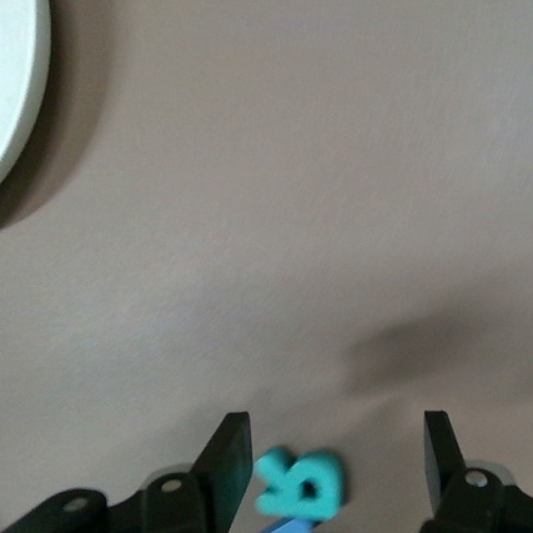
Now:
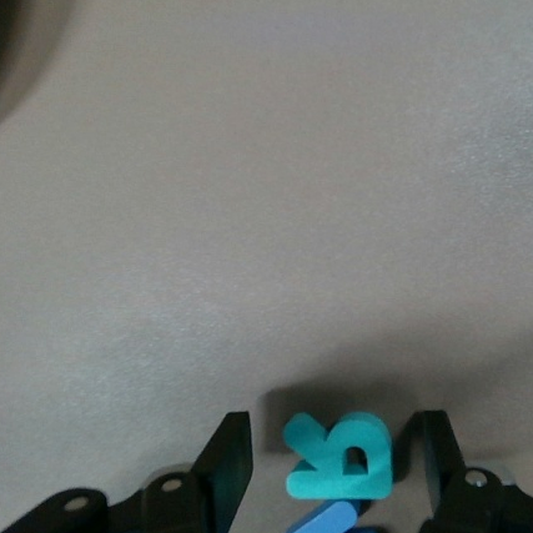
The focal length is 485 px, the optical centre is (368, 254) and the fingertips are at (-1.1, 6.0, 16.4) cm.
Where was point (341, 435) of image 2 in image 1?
[299, 471]
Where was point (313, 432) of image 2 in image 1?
[276, 468]
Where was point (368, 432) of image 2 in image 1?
[321, 470]
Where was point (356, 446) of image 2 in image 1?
[309, 481]
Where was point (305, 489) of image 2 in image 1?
[267, 508]
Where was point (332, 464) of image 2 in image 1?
[289, 493]
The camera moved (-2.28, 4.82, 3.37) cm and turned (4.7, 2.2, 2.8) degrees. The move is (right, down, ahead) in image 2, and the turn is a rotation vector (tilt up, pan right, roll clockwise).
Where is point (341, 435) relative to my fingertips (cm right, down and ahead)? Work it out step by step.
Same point in image 1: (299, 471)
Lens distortion: small
Without the rotation = (299, 471) rotated by (-4.7, -2.2, -2.8) degrees = (289, 526)
Parallax in y = 526 - 435 = 91 px
Pixels from centre = 526 - 254 = 272 px
Depth = (focal length * move down - pixels from centre * move ahead) / parallax = (485 * 4.82 - 272 * 3.37) / 91 = (2337.7 - 916.64) / 91 = 1421.06 / 91 = 15.6 cm
Right of the camera = (x - centre x) * depth / focal length = (341 - 368) * 15.6 / 485 = -0.9 cm
Down from the camera = (y - centre y) * depth / focal length = (435 - 254) * 15.6 / 485 = 5.8 cm
From the fingertips = (right, down, depth) - fingertips = (-0.9, 5.8, 15.6) - (-1.1, 6.0, 16.4) = (0.2, -0.2, -0.8) cm
If I closed now, would that point be between the fingertips? yes
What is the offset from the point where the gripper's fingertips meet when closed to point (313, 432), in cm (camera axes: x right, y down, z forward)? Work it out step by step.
Same point in image 1: (276, 468)
Lens distortion: small
Without the rotation = (276, 468) rotated by (-4.7, -2.2, -2.8) degrees = (264, 524)
Parallax in y = 524 - 432 = 92 px
Pixels from centre = 524 - 254 = 270 px
Depth = (focal length * move down - pixels from centre * move ahead) / parallax = (485 * 4.82 - 270 * 3.37) / 92 = (2337.7 - 909.9) / 92 = 1427.8 / 92 = 15.5 cm
Right of the camera = (x - centre x) * depth / focal length = (313 - 368) * 15.5 / 485 = -1.8 cm
Down from the camera = (y - centre y) * depth / focal length = (432 - 254) * 15.5 / 485 = 5.7 cm
From the fingertips = (right, down, depth) - fingertips = (-1.8, 5.7, 15.5) - (-1.1, 6.0, 16.4) = (-0.7, -0.3, -0.9) cm
If I closed now, would that point be between the fingertips? yes
